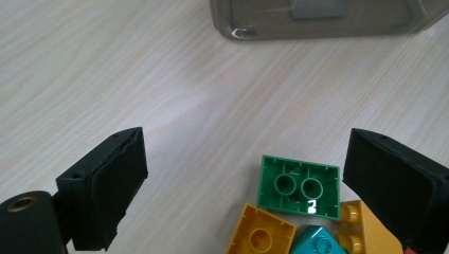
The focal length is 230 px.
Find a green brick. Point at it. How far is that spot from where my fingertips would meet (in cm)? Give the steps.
Where the fingertips would meet: at (244, 142), depth: about 11.4 cm
Green brick: at (300, 183), depth: about 13.9 cm
Ahead = object depth - fingertip depth = 13.9 - 11.4 = 2.5 cm
Right of the fingertips: about 3.6 cm
Down from the fingertips: about 2.7 cm
Distance = sqrt(ahead^2 + right^2 + down^2) = sqrt(2.5^2 + 3.6^2 + 2.7^2) = 5.1 cm
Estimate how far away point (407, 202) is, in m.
0.067
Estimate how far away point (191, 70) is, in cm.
19.8
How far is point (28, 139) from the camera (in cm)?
17.9
